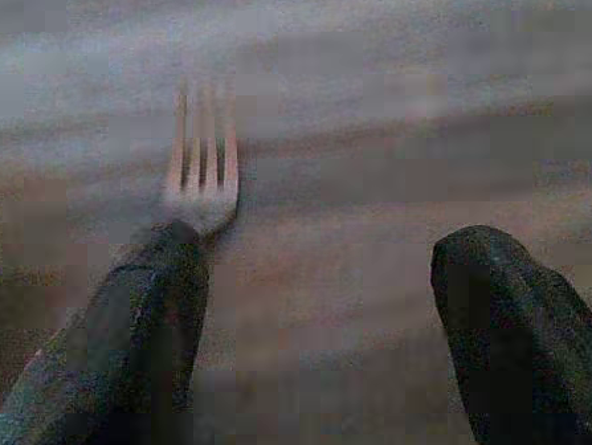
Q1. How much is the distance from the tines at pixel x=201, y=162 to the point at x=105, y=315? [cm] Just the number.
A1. 9.6

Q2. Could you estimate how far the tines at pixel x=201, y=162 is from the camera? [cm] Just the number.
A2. 15.9

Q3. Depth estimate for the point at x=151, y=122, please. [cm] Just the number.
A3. 17.7

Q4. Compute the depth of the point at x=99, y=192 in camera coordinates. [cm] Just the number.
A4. 15.3

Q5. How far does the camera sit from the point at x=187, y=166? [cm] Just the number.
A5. 15.8

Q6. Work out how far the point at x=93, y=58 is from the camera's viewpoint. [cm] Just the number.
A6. 21.8

